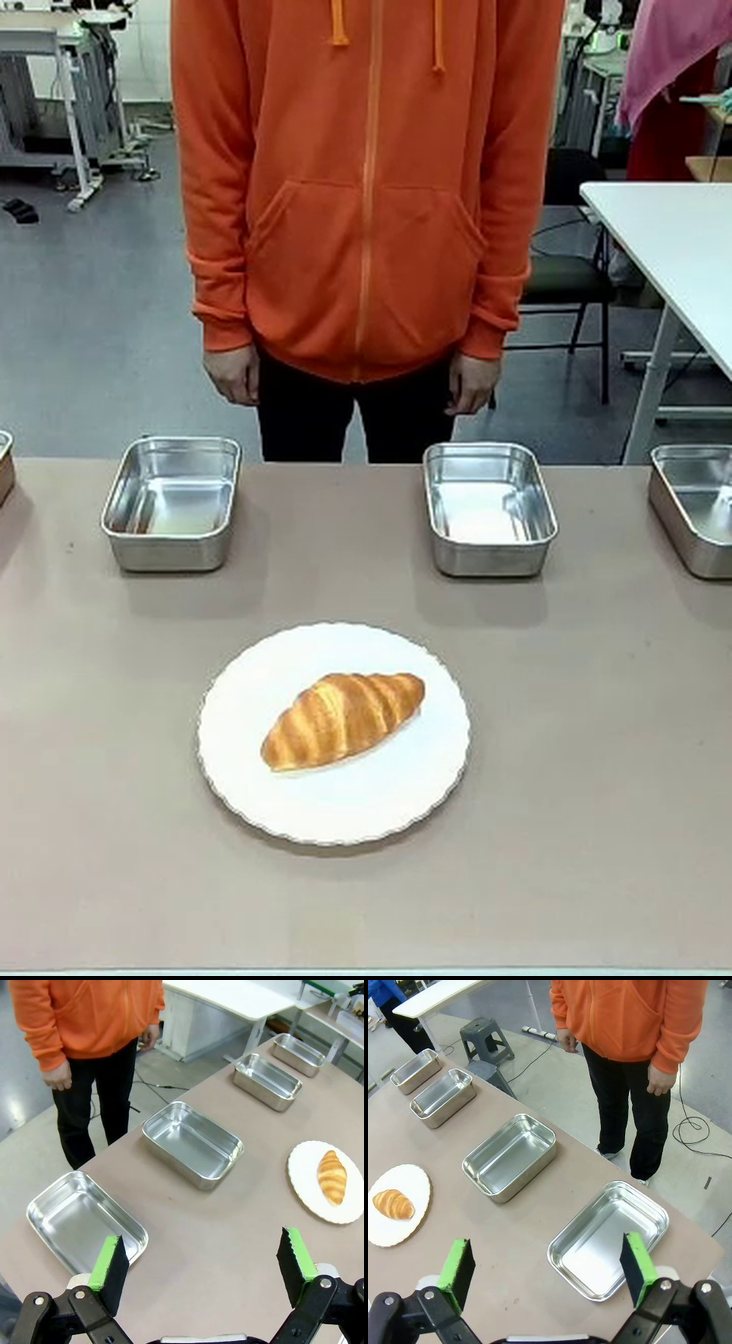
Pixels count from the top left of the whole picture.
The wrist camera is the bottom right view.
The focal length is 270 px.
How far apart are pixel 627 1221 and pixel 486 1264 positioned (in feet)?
0.890

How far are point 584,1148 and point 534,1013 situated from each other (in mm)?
2673

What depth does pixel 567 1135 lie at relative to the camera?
1.956ft

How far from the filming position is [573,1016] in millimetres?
729

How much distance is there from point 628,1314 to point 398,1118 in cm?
82.8

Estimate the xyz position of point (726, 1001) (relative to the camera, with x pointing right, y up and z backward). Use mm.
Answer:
(2068, 1841, -2286)

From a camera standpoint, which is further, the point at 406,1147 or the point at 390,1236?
the point at 406,1147

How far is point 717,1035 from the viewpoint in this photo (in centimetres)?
197.0

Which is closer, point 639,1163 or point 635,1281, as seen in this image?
point 635,1281

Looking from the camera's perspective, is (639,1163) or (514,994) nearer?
(639,1163)

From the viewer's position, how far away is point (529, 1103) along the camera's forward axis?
198.8 cm

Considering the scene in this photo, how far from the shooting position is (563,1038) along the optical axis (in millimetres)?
928

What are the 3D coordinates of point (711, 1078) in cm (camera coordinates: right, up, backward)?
(120.4, 61.4, -171.8)

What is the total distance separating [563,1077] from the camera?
2.070m

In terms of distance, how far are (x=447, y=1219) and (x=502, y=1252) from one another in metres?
0.152

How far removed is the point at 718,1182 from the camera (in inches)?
51.77

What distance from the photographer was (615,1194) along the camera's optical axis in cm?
47.3
